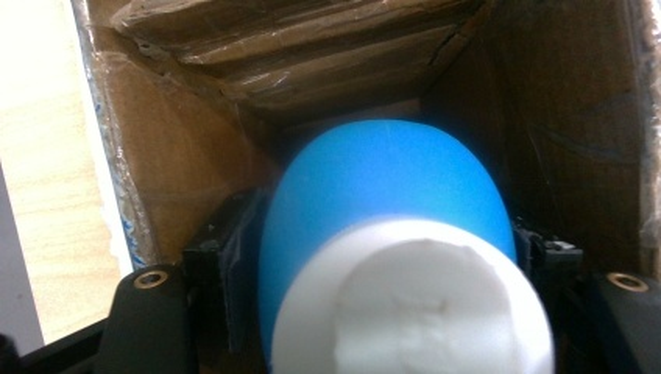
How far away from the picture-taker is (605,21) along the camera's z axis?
0.065 meters

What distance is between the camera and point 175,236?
0.219 feet

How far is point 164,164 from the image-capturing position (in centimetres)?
8.0

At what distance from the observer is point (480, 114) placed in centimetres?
12.7

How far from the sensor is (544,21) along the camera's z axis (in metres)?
0.082

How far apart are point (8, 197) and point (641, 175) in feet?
1.224

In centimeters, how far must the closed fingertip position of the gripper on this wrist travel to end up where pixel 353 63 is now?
5.7

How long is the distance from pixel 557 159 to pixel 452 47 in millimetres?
65

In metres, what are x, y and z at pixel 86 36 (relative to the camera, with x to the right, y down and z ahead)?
(-0.049, -0.030, 0.067)

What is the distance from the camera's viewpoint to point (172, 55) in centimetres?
9.0

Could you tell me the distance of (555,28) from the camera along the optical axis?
7.8cm

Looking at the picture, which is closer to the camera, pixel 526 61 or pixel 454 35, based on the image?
pixel 526 61

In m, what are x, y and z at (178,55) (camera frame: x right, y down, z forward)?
(-0.041, -0.036, 0.091)

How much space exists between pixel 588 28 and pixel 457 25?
2.05 inches

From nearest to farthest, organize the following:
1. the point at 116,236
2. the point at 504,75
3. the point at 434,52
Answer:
1. the point at 504,75
2. the point at 434,52
3. the point at 116,236

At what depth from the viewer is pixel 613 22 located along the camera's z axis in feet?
0.210

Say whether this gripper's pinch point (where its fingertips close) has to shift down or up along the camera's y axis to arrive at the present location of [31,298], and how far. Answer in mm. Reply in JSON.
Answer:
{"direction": "down", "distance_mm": 82}

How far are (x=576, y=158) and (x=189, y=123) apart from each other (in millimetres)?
100

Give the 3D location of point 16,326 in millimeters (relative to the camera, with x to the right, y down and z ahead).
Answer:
(-255, 113, 273)

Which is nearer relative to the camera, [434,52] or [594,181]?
[594,181]

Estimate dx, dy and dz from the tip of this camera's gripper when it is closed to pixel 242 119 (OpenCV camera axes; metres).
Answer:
(-0.045, -0.035, 0.023)

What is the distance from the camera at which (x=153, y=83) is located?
81 mm

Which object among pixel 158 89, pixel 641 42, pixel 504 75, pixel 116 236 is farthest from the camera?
pixel 116 236

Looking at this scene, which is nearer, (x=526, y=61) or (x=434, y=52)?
(x=526, y=61)

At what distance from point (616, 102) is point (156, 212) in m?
0.098

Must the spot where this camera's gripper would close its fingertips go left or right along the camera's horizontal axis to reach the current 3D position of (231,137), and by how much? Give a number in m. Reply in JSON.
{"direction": "left", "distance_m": 0.046}

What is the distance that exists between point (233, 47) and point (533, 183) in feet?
0.289
